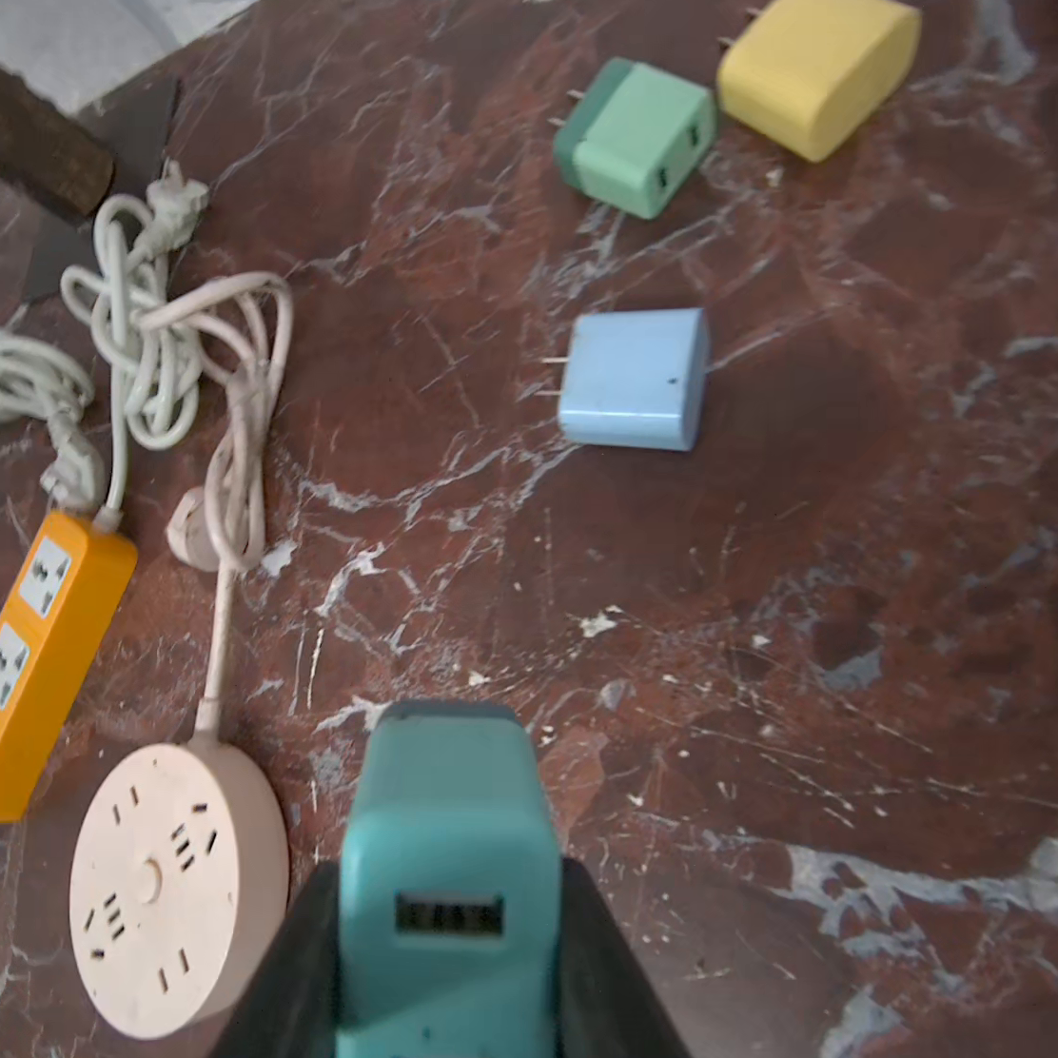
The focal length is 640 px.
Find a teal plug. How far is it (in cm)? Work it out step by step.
Pixel: (636, 136)
Endpoints: (580, 101), (691, 170)
Size in the image = √((691 - 580)² + (170 - 101)²) = 131 px
True size ≈ 5.1 cm
Distance from the camera = focal length × true size / size in the image = 640 × 5.1 / 131 = 24.9 cm
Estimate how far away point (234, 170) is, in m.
0.407
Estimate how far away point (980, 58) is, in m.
0.212
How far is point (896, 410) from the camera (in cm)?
20.0
